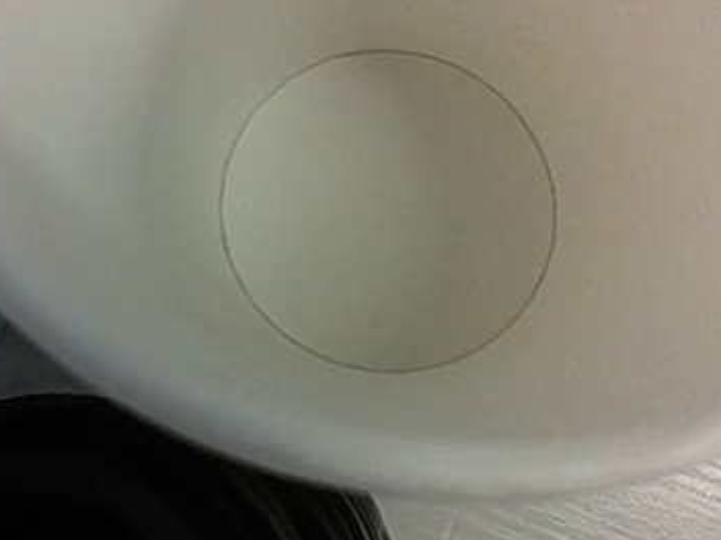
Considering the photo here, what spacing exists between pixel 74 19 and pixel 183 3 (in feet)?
0.08

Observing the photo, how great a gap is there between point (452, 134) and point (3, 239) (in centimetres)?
9.9

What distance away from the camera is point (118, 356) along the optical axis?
1.38 inches

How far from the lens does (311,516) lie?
0.12m

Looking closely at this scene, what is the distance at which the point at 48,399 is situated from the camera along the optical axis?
10.3cm

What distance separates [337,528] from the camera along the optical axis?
0.12m

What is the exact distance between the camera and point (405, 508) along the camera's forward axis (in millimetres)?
170

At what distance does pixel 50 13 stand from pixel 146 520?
2.79 inches

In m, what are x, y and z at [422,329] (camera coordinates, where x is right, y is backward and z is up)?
(0.011, -0.119, -0.010)

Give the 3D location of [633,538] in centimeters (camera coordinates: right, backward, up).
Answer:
(7.5, -16.9, -7.0)

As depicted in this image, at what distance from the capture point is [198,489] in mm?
102

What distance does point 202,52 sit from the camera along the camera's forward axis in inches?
3.80

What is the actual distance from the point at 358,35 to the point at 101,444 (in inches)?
3.22

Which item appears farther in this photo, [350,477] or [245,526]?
[245,526]

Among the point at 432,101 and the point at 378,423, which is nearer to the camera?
the point at 378,423

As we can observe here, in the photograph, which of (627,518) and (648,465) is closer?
(648,465)

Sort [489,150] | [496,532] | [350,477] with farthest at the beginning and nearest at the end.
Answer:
[496,532] > [489,150] > [350,477]

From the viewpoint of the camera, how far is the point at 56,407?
0.10 metres

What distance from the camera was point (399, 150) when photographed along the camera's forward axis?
0.411ft

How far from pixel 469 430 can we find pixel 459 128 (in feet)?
0.32

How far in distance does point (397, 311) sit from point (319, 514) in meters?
0.04

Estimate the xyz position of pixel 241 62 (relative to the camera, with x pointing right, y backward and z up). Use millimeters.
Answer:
(-19, -110, 34)

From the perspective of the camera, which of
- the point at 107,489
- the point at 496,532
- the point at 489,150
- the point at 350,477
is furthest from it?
the point at 496,532
